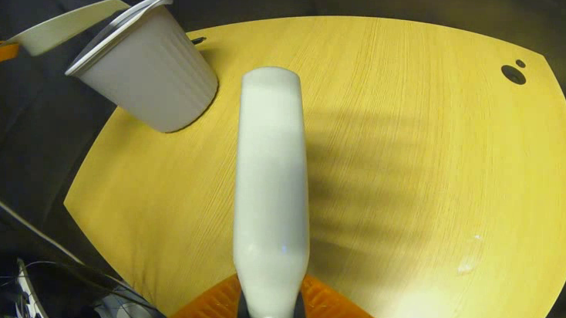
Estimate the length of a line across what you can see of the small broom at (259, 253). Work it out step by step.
Real size: about 3.2 cm
Edges: (233, 254), (309, 252)
Apparent size = sqrt((309 - 233)^2 + (254 - 252)^2) = 76 px
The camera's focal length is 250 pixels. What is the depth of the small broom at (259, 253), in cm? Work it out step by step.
Depth = focal length * real size / apparent size = 250 * 3.2 / 76 = 10.5 cm
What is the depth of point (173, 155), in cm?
42.0
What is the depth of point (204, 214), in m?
0.35
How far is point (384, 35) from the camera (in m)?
0.36
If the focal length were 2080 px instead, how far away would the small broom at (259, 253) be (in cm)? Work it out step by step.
Depth = focal length * real size / apparent size = 2080 * 3.2 / 76 = 87.6 cm
